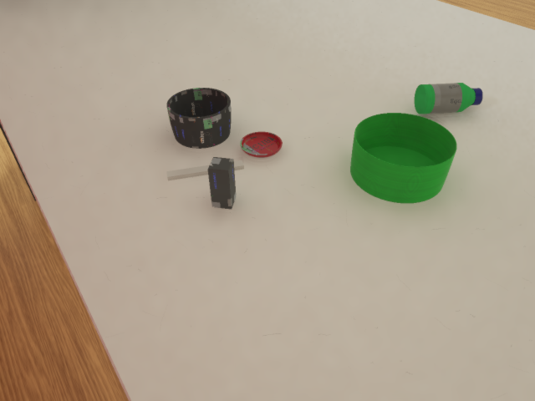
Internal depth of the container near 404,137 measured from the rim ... 0.06 meters
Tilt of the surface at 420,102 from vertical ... 0 deg
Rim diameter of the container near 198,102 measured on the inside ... 0.09 meters
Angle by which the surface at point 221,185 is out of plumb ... 0 deg
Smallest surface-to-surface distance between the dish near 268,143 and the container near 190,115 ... 0.03 meters
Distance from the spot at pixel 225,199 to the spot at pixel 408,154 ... 0.30 meters
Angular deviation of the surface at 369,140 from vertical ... 2 deg
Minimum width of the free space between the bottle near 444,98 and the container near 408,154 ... 0.11 meters
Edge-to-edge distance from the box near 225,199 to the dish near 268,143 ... 0.09 meters
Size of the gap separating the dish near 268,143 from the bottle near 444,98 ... 0.26 meters
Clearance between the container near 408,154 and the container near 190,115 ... 0.20 meters
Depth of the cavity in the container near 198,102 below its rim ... 0.06 meters
